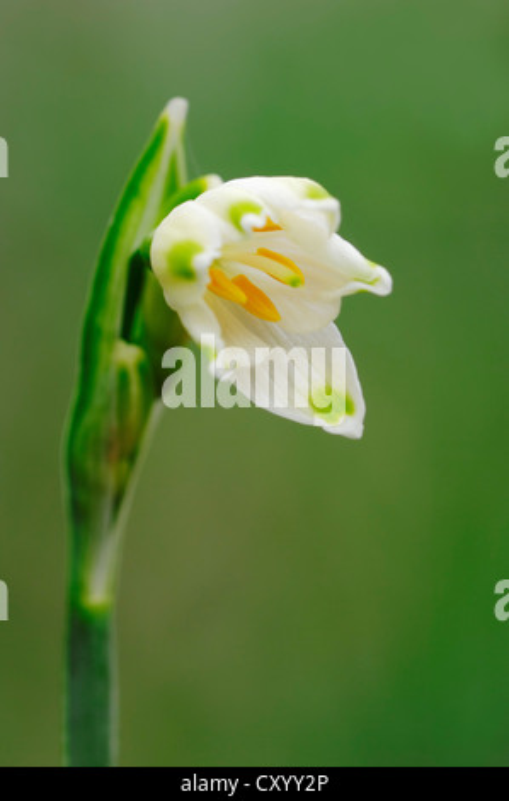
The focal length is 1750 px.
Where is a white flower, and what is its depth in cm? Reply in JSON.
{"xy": [268, 287], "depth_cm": 14.2}
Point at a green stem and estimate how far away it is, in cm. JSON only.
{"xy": [91, 689], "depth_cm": 14.8}
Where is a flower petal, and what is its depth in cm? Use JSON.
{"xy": [291, 372], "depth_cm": 14.2}
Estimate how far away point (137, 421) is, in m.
0.147
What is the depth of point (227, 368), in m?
0.135
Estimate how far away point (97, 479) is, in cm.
14.8
